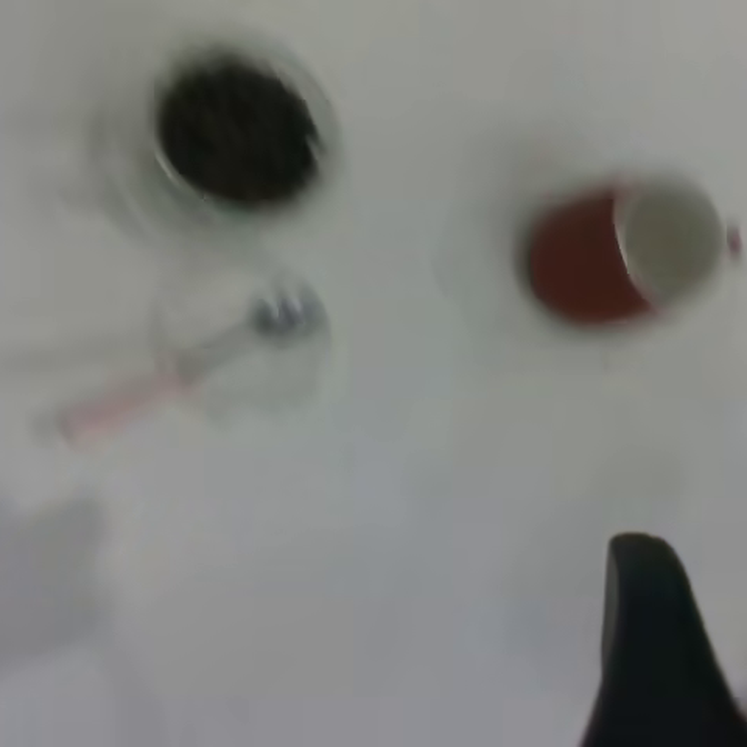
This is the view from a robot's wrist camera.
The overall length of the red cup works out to 113 millimetres.
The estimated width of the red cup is 74 millimetres.
